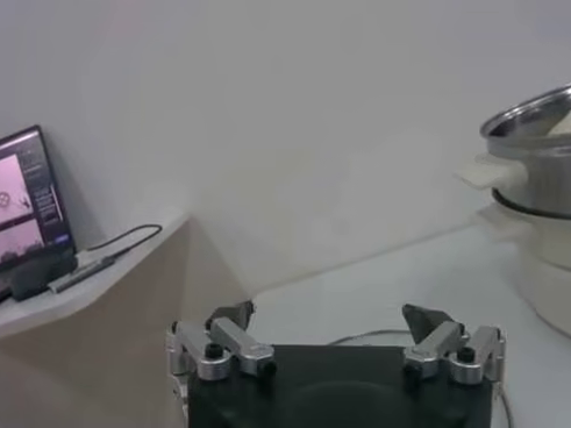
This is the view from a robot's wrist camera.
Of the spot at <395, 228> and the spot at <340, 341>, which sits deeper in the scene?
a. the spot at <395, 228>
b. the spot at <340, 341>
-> a. the spot at <395, 228>
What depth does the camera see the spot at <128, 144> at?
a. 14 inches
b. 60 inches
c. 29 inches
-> c. 29 inches
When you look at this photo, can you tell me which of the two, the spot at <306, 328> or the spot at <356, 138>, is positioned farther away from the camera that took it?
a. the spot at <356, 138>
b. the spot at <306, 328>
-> a. the spot at <356, 138>
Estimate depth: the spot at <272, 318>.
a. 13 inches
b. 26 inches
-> b. 26 inches
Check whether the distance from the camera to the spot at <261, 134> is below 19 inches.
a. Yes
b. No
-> b. No
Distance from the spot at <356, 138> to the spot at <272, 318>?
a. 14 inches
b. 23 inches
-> a. 14 inches
